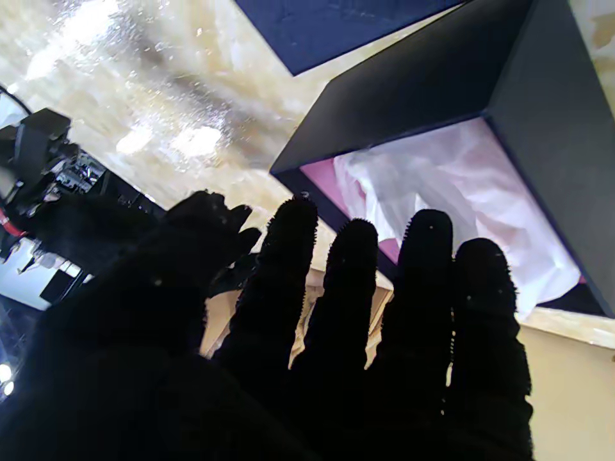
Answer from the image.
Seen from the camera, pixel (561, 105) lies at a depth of 12.4 centimetres.
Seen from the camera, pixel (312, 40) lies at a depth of 17.1 centimetres.
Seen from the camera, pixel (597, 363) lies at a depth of 37.3 centimetres.
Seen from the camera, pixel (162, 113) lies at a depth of 38.6 centimetres.
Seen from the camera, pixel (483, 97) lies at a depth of 10.2 centimetres.
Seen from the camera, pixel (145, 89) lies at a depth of 35.6 centimetres.
